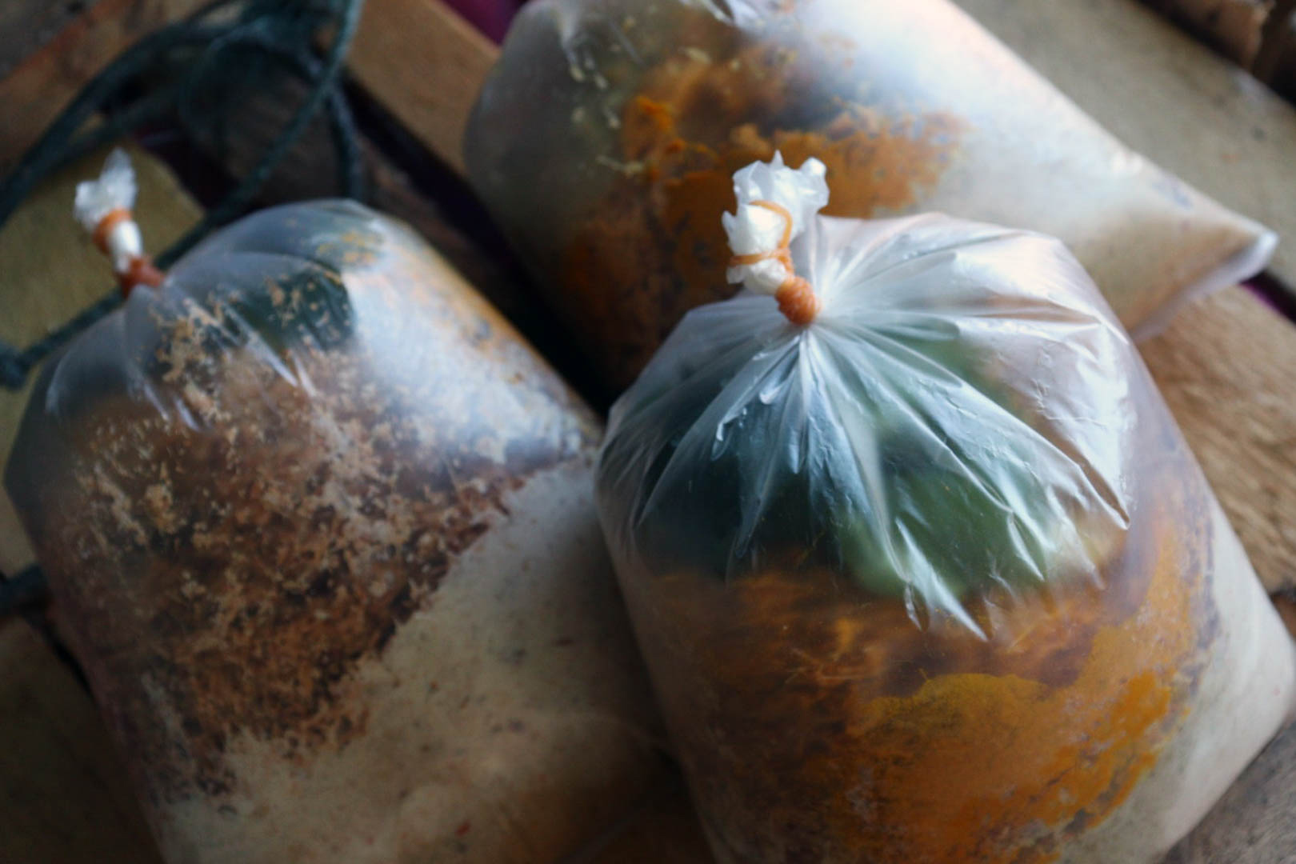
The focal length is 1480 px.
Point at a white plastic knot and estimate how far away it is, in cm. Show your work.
Position in the image: (775, 230)
Edge pixels: (777, 153), (783, 313)
Span in pixels = sqrt((783 - 777)^2 + (313 - 153)^2) = 160 px
Actual span: about 3.2 cm
Distance from the camera = focal length * actual span / span in pixels = 1480 * 3.2 / 160 = 29.6 cm
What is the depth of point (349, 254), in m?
0.35
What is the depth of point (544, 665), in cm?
33.5
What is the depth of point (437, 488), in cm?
32.9
